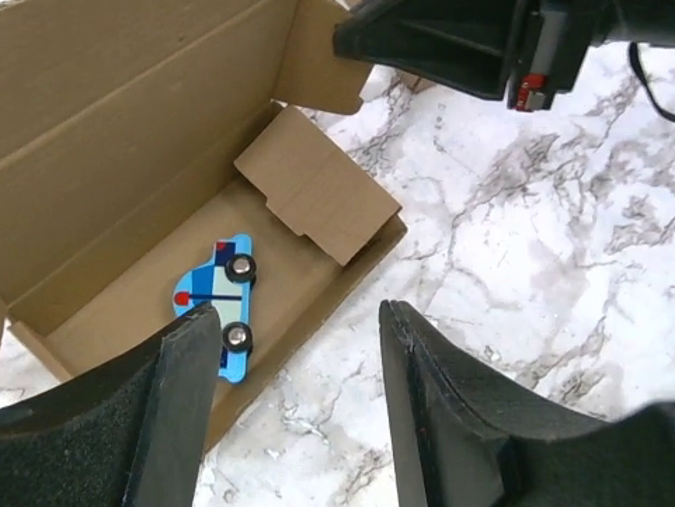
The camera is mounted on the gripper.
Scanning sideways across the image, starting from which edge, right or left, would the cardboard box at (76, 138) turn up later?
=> right
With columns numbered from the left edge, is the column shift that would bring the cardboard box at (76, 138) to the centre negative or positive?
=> positive
